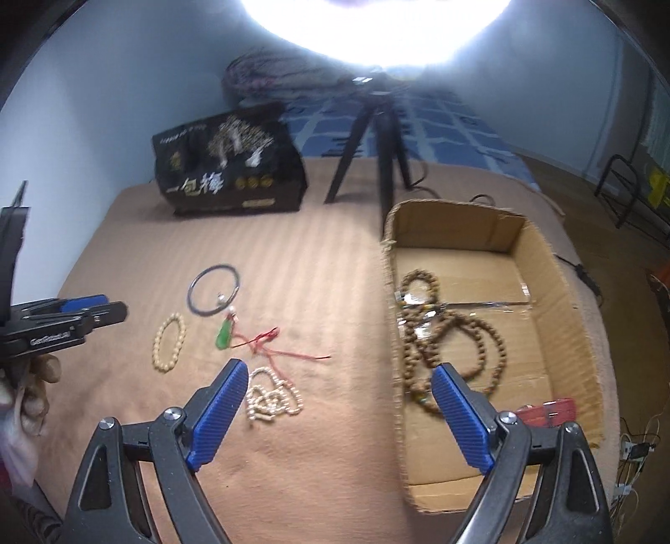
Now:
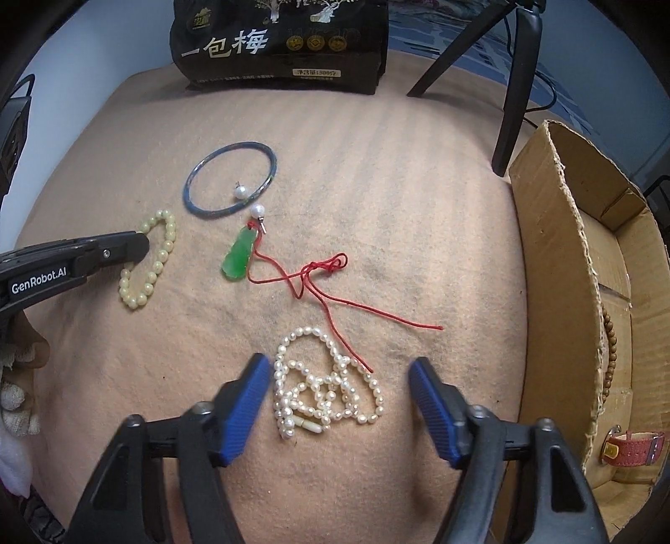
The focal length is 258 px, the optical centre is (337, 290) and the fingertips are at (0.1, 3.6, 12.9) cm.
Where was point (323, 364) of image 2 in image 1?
[270, 385]
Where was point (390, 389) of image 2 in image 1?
[305, 394]
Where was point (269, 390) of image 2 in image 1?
[244, 400]
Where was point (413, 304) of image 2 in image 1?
[316, 348]
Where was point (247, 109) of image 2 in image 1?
[218, 236]
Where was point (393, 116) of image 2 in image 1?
[311, 227]
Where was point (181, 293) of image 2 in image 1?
[194, 358]
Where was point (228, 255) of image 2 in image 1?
[218, 335]
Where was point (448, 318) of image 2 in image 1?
[336, 351]
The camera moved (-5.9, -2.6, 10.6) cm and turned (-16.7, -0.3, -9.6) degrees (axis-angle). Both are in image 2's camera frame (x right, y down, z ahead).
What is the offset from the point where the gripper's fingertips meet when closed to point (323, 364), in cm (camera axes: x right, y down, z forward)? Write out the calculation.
Same point in image 1: (270, 385)
Lens distortion: too large to triangulate
Depth ≈ 11.6 cm
Right of the camera = (x - centre x) * depth / focal length = (323 - 337) * 11.6 / 258 = -0.6 cm
Down from the camera = (y - centre y) * depth / focal length = (364 - 290) * 11.6 / 258 = 3.3 cm
From the fingertips = (right, down, depth) - fingertips = (-0.6, 3.3, 11.6) - (0.1, 3.6, 12.9) = (-0.7, -0.3, -1.3) cm
Between the fingers? yes
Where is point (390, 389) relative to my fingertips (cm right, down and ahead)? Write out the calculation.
Same point in image 1: (305, 394)
Lens distortion: too large to triangulate
Depth ≈ 11.1 cm
Right of the camera ≈ 2.4 cm
Down from the camera ≈ 4.5 cm
From the fingertips = (right, down, depth) - fingertips = (2.4, 4.5, 11.1) - (0.1, 3.6, 12.9) = (2.3, 0.9, -1.8) cm
Between the fingers? maybe
